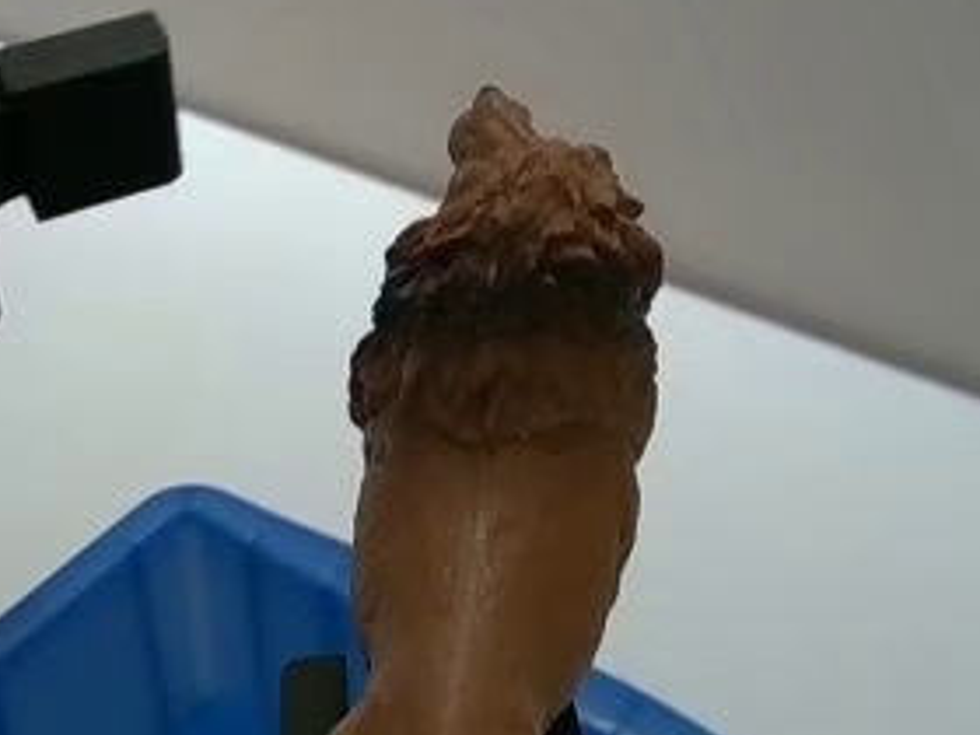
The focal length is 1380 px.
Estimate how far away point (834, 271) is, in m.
0.509
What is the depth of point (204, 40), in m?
0.646
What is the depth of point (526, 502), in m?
0.149
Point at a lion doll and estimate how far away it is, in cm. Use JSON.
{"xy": [495, 523], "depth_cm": 14.9}
